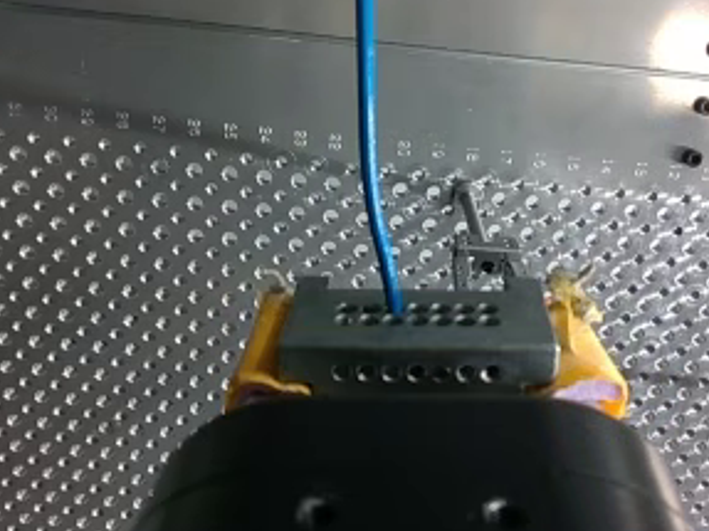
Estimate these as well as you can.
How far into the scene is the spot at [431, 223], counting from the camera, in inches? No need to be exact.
18 inches.

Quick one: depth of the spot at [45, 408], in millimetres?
509 millimetres.

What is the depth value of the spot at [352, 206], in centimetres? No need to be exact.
45 centimetres.

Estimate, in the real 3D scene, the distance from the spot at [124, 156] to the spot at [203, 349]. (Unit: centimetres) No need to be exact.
13 centimetres.

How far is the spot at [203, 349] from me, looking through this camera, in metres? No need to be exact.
0.49 metres.

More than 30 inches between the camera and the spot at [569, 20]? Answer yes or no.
No.

